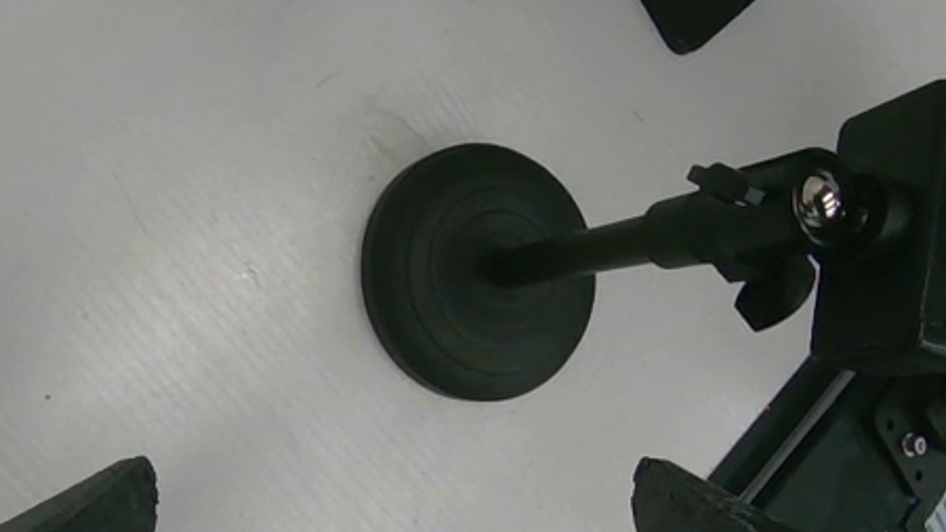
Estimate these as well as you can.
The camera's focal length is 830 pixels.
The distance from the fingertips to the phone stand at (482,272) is 21.4 centimetres.
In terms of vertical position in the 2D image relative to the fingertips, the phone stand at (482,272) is further up.
